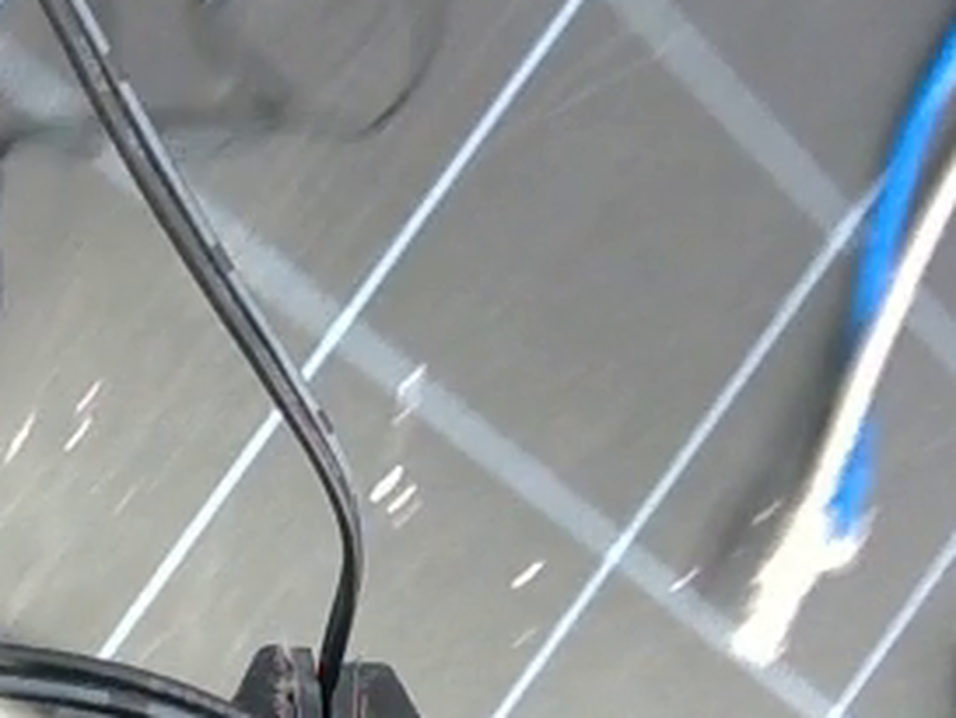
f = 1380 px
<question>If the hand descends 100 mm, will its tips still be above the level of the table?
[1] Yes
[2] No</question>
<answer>[1] Yes</answer>
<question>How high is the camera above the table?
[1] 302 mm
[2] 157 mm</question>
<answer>[1] 302 mm</answer>
